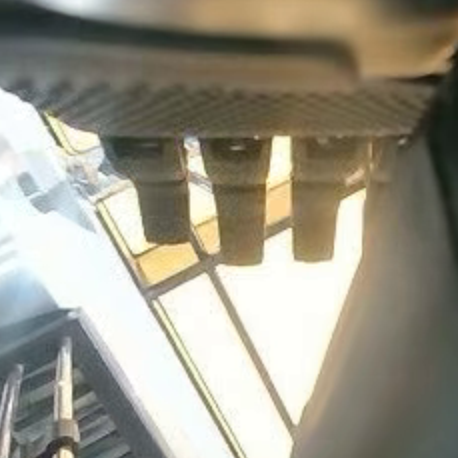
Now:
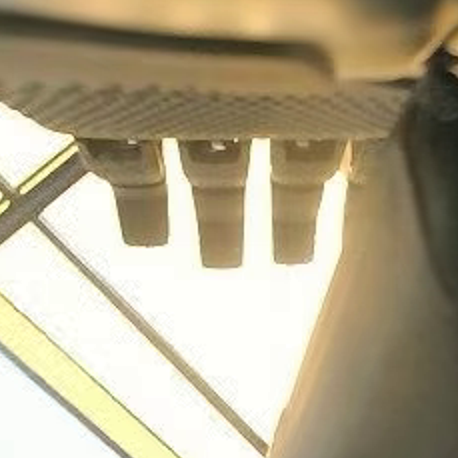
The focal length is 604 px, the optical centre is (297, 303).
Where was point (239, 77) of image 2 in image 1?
on the gripper
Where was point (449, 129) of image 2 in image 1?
on the gripper
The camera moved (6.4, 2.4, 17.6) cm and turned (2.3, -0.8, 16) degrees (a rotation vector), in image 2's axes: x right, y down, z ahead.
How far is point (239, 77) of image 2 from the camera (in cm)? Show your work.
Same point in image 1: it moves with the camera, so can't triangulate
Depth by eye ≈ 6.0 cm
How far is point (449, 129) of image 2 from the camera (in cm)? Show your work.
Same point in image 1: it moves with the camera, so can't triangulate
Depth by eye ≈ 5.5 cm
